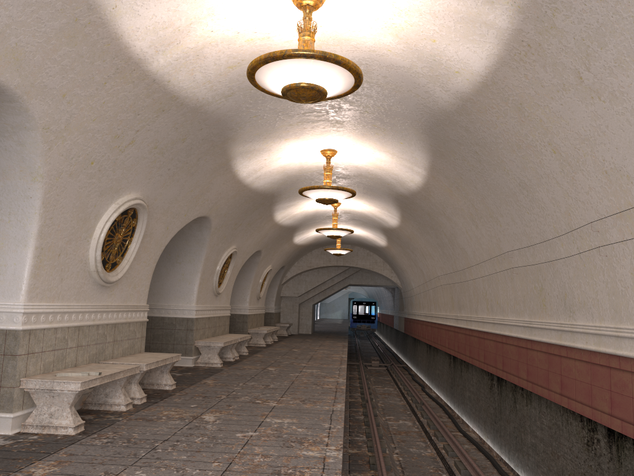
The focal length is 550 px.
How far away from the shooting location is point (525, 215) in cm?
667

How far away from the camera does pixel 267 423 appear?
607cm

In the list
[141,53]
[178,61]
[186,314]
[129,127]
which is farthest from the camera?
[186,314]

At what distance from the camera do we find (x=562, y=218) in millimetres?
5727

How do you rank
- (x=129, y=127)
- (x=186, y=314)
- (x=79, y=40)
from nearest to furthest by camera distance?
(x=79, y=40), (x=129, y=127), (x=186, y=314)

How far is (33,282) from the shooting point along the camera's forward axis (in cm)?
547

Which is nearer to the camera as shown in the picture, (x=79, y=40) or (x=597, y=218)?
(x=79, y=40)

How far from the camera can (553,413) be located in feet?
22.1

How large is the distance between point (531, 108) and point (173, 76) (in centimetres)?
352

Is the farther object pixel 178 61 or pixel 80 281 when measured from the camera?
pixel 80 281

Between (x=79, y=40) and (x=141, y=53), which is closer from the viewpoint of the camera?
(x=79, y=40)

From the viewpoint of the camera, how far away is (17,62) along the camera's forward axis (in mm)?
4072

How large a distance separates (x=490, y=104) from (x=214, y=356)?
7.86 meters

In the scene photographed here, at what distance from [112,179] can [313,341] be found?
15.2m

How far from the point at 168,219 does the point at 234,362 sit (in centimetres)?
479

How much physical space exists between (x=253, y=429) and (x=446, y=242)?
690 cm

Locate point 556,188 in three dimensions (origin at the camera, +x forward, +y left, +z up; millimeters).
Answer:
(5554, -2427, 504)

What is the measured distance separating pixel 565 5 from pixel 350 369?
720 inches

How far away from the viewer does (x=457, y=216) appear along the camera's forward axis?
31.2ft

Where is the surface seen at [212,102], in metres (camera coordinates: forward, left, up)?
(6.55, 1.25, 1.61)

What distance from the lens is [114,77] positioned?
5038 millimetres

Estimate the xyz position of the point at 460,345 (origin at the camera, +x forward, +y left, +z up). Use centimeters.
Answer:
(1187, -311, -232)

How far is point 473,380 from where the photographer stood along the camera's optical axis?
433 inches
